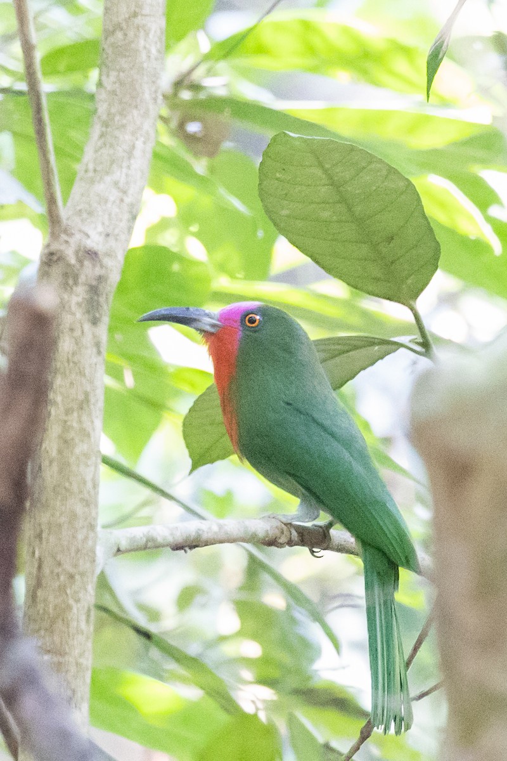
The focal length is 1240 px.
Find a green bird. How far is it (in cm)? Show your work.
Location: (311, 463)
Edges: (232, 305), (411, 722)
Size in the image = √((411 - 232)² + (722 - 305)²) = 454 px
Real size ≈ 29.3 cm
Depth = focal length × real size / size in the image = 1240 × 29.3 / 454 = 80.0 cm
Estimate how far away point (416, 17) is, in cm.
93.6
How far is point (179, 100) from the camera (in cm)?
83.9
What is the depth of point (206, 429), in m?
0.797
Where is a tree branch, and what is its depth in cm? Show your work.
Location: (229, 536)
Edges: (99, 534), (430, 562)
Size in the image = √((430 - 99)² + (562 - 534)²) = 332 px
Real size ≈ 16.9 cm
Depth = focal length × real size / size in the image = 1240 × 16.9 / 332 = 63.1 cm
